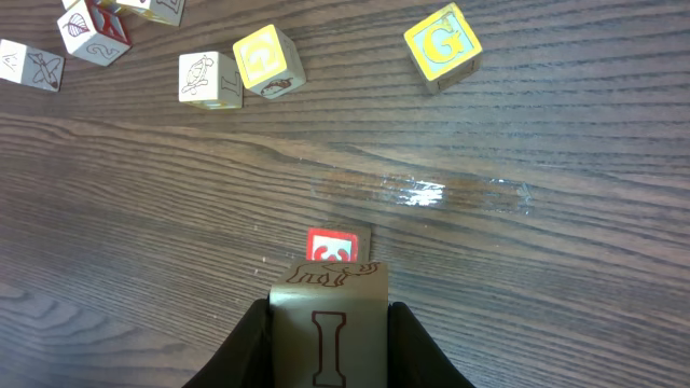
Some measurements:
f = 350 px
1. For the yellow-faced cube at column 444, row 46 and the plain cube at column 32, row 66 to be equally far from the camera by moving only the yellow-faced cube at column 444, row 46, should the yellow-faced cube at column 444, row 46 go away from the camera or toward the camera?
away from the camera
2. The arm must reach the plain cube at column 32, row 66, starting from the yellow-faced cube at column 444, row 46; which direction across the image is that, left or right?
left
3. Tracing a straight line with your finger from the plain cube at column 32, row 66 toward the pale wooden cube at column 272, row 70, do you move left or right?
right
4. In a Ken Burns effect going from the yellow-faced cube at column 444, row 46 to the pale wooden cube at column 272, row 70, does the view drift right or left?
left
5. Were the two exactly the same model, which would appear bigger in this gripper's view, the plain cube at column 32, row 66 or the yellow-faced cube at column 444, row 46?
the yellow-faced cube
